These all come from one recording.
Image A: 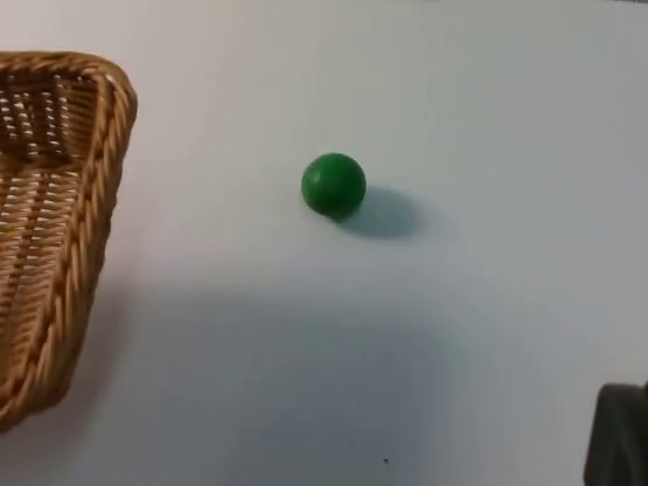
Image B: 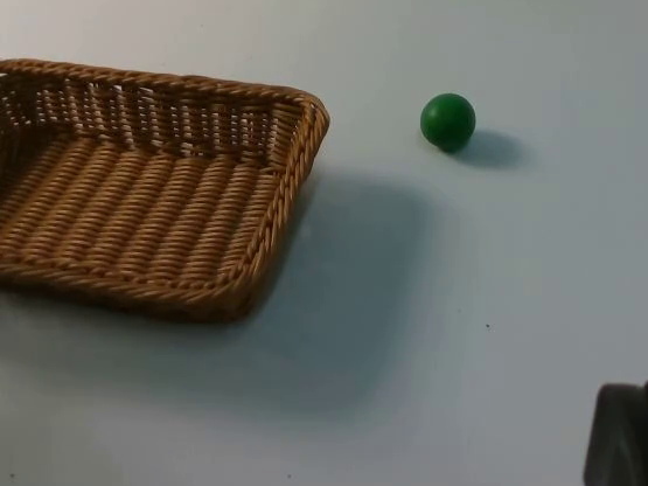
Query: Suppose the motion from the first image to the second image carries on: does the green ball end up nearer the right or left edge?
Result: right
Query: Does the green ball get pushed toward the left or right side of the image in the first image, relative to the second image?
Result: left
